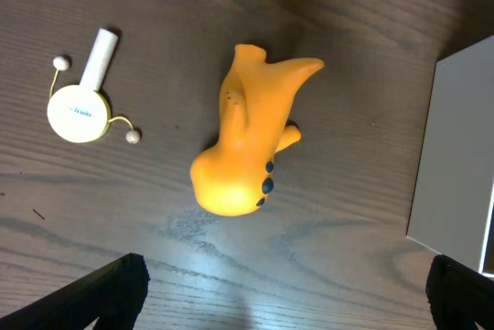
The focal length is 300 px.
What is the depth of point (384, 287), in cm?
31.5
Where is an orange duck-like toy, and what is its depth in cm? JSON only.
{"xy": [244, 137], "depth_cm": 22.2}
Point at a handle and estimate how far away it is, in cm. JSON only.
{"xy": [100, 60], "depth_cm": 25.7}
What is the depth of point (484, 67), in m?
0.231
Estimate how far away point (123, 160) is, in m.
0.275
